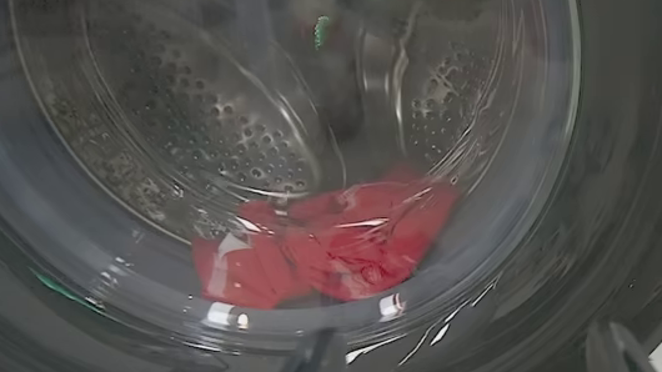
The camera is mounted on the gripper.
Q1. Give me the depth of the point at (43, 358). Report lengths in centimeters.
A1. 35.7 centimeters

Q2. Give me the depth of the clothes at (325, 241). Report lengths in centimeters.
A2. 42.6 centimeters

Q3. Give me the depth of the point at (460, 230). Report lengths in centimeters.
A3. 38.5 centimeters

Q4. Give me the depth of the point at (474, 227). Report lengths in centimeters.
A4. 37.9 centimeters

